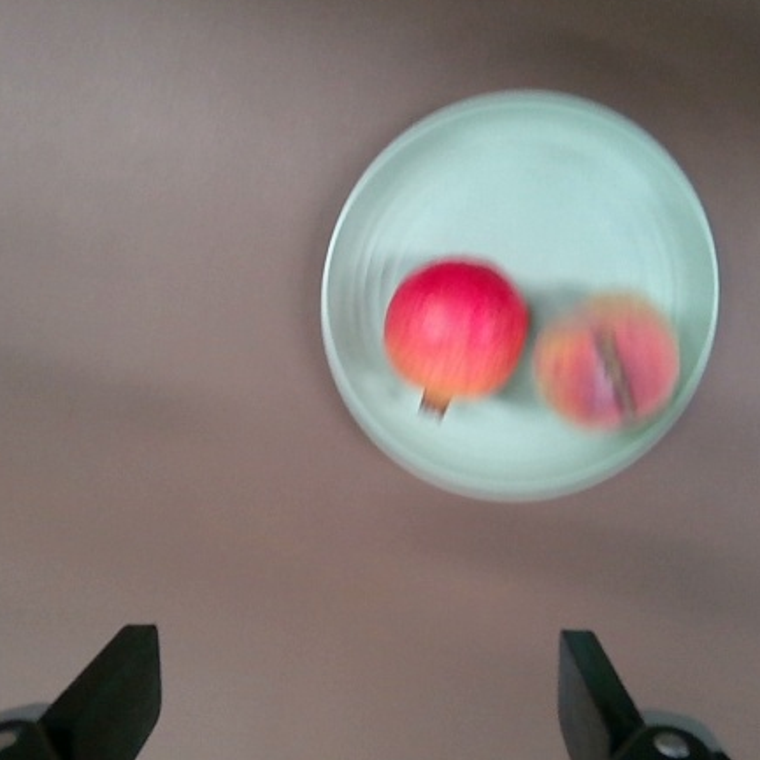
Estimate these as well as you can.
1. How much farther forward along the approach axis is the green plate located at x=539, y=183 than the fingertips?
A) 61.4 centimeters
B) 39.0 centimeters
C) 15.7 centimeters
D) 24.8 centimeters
D) 24.8 centimeters
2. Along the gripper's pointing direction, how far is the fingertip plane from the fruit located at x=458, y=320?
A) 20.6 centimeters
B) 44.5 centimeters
A) 20.6 centimeters
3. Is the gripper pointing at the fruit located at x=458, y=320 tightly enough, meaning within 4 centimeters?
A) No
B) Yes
A) No
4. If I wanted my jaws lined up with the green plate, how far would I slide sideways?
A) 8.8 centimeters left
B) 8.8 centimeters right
B) 8.8 centimeters right
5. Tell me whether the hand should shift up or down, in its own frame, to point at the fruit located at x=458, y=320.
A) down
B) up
B) up
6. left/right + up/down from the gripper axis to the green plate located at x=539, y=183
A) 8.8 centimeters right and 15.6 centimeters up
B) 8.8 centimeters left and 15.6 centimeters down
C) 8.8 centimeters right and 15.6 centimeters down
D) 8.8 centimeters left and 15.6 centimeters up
A) 8.8 centimeters right and 15.6 centimeters up
